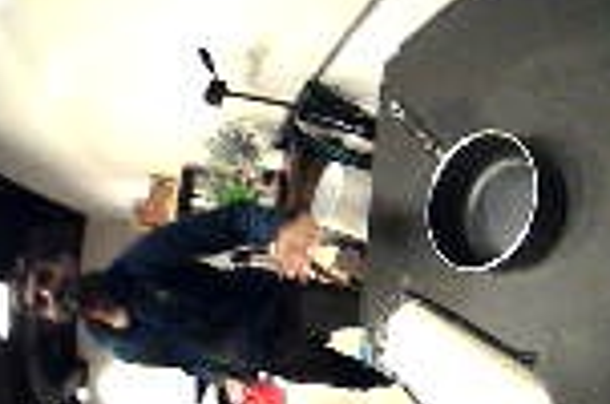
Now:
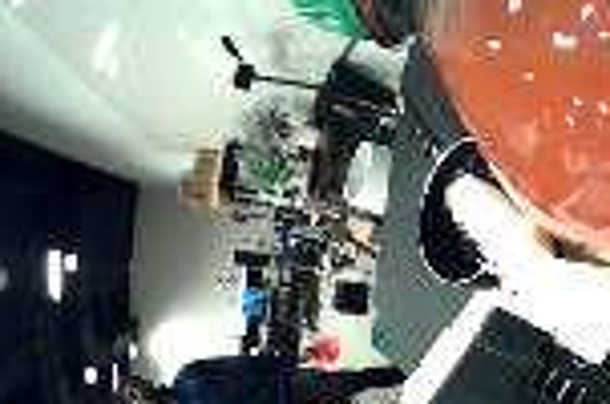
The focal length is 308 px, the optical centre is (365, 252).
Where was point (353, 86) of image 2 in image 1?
[327, 105]
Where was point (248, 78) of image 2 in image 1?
[220, 94]
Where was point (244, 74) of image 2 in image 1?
[216, 90]
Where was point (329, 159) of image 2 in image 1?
[296, 180]
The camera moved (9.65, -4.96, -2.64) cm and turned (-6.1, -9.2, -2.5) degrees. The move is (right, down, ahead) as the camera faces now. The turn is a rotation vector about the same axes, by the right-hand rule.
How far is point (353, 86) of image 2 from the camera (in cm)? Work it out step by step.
In image 1: (327, 105)
Lens distortion: too large to triangulate
Estimated depth ≈ 113.7 cm
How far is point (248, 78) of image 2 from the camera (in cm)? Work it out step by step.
In image 1: (220, 94)
Lens distortion: too large to triangulate
Estimated depth ≈ 100.2 cm
